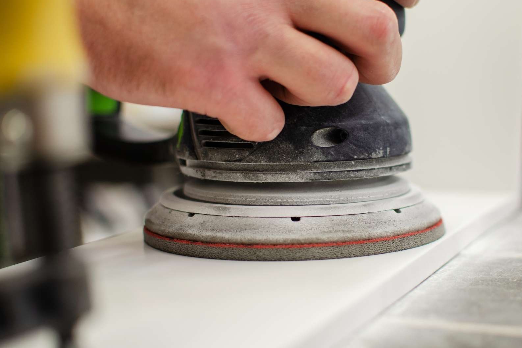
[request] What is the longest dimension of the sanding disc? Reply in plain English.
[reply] Somewhere around 15 cm.
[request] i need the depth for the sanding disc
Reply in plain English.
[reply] It's 45 cm away.
